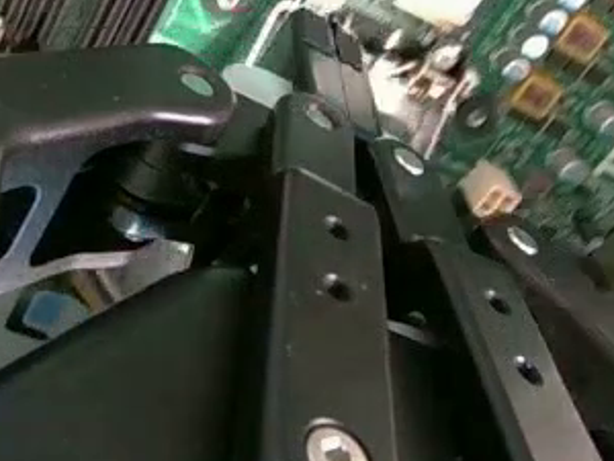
The distance from the camera to the spot at (422, 402) comes out to 3.4 in.
Along the camera's viewing axis, the spot at (486, 42) is 7.8 in out.
Of the spot at (107, 423) and the spot at (70, 210), the more distant from the viewpoint is the spot at (70, 210).
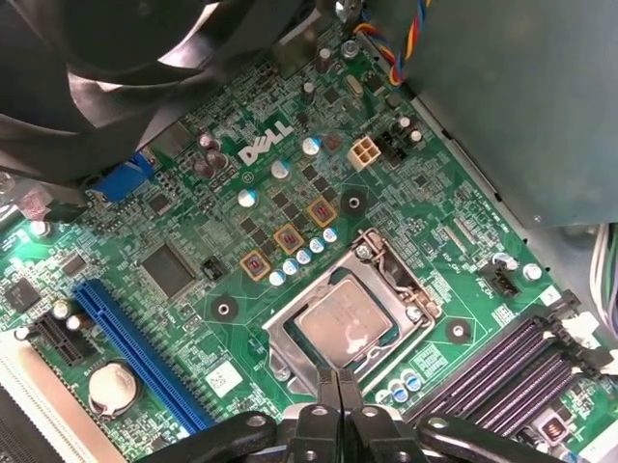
The distance from the camera to the cpu seen at (345, 326) comes out to 6.3 in.
Along the camera's viewing axis, the green motherboard seen at (193, 221) is 6.5 in out.
Of the black fan seen at (146, 58) and the spot at (290, 313), the more distant from the viewpoint is the spot at (290, 313).
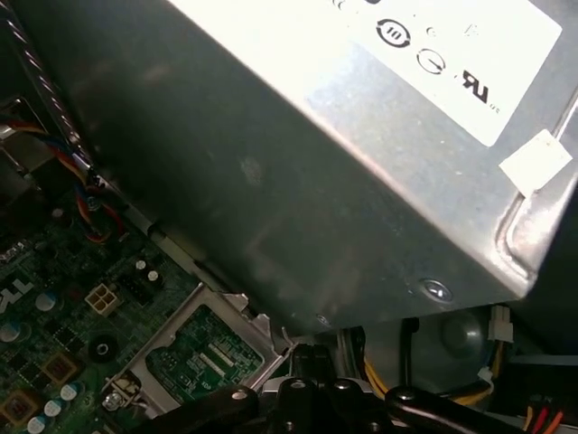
The distance from the camera to the spot at (418, 300) comes out to 2.7 in.
Along the camera's viewing axis, the socket seen at (203, 357) is 6.5 in out.
Of the spot at (209, 279) and the grey power supply box seen at (361, 181), the more distant from the viewpoint is the spot at (209, 279).
